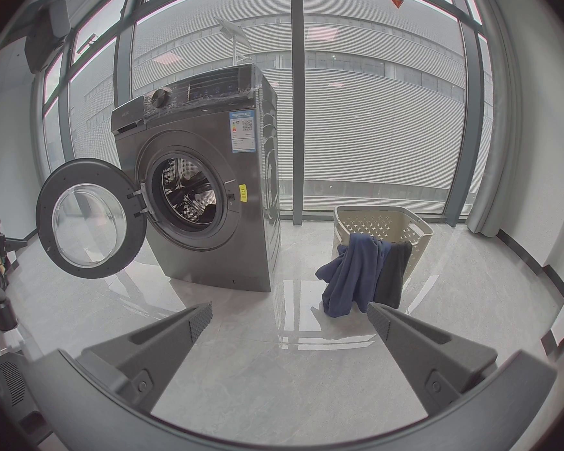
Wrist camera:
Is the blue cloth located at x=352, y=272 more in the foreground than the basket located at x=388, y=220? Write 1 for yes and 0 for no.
1
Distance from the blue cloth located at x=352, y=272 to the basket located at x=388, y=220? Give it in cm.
roughly 40.0 centimetres
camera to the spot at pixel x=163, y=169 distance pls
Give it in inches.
roughly 21.4 inches
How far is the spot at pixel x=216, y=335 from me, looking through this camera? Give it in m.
roughly 0.563 metres
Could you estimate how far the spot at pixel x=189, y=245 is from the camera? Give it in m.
roughly 0.644 metres
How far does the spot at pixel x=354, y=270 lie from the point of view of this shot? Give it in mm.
roughly 510 millimetres
